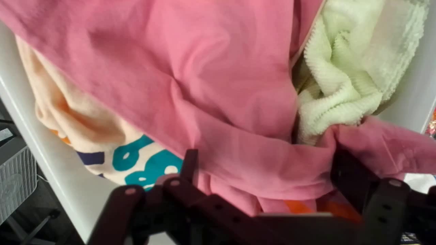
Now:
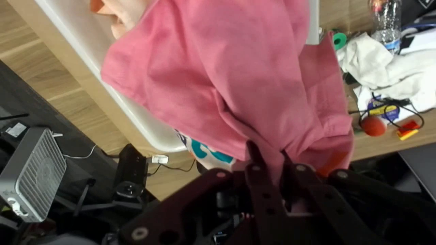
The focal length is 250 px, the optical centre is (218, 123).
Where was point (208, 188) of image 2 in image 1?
on the gripper
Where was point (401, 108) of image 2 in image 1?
out of view
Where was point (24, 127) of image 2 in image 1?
[10, 134]
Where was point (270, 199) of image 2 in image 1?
on the gripper
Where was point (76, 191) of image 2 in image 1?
[35, 219]
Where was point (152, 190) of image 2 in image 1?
out of view
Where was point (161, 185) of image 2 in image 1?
out of view
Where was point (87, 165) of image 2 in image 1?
hidden
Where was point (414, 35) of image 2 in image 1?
out of view
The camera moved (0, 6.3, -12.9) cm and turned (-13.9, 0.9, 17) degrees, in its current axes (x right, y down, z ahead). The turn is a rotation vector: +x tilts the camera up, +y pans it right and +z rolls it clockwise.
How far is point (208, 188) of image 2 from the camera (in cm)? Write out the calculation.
Match in image 1: it moves with the camera, so can't triangulate
Depth by eye ≈ 10.9 cm
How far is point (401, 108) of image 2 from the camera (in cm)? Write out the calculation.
Match in image 1: out of view, so can't triangulate
Depth by eye ≈ 89.1 cm
